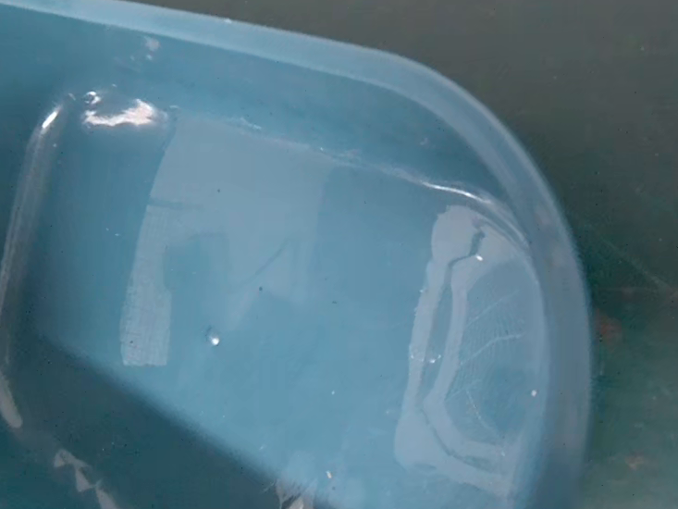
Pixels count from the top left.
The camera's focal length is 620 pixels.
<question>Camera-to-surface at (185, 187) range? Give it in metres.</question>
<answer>0.214 meters</answer>
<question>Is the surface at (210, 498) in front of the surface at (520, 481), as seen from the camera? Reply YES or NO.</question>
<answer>NO</answer>
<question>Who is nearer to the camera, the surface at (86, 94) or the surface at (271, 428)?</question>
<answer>the surface at (271, 428)</answer>
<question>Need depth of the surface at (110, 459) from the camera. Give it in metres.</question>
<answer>0.221 meters</answer>
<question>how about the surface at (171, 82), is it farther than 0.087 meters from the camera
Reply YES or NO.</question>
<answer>YES</answer>
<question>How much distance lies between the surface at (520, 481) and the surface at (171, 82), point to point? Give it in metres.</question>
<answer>0.153 meters</answer>
